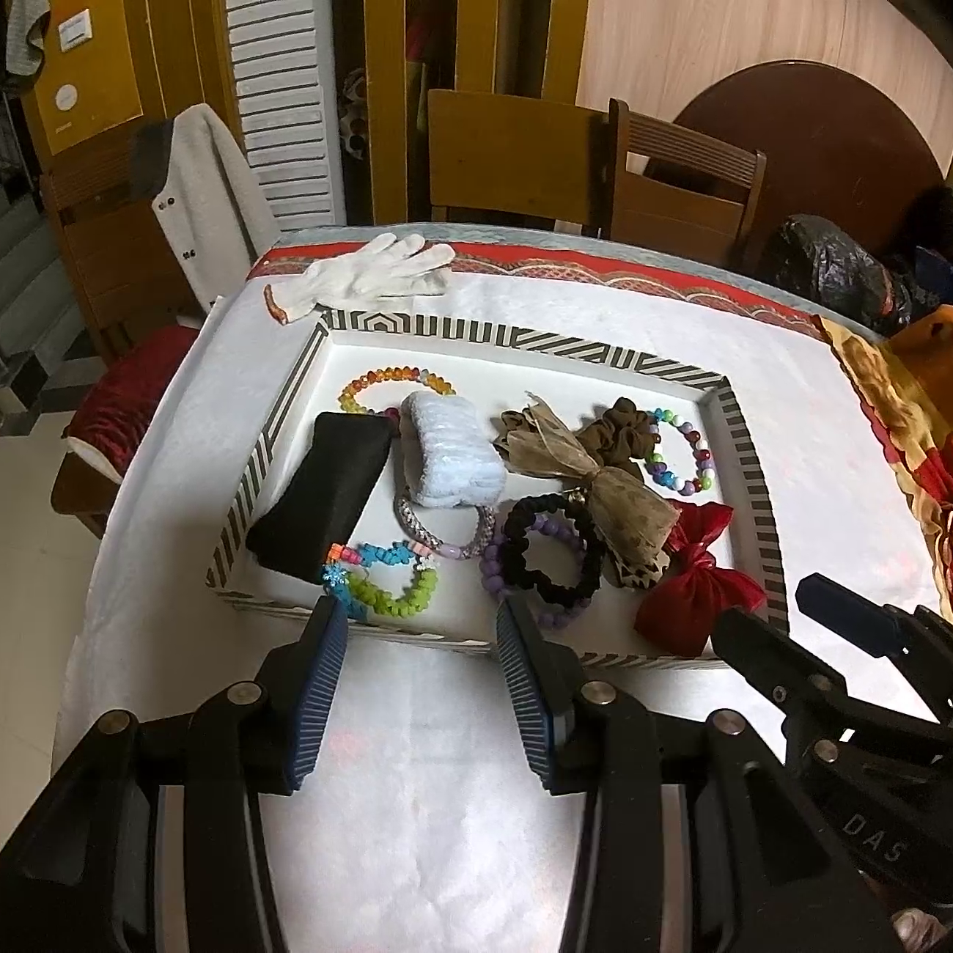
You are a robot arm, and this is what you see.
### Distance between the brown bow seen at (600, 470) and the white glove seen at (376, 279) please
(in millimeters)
280 mm

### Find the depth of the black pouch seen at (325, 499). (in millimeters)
242 mm

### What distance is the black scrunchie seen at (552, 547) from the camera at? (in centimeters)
25.9 cm

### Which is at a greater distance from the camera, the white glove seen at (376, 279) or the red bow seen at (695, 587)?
the white glove

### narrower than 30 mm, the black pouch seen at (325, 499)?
no

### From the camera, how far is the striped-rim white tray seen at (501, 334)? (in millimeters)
319 mm

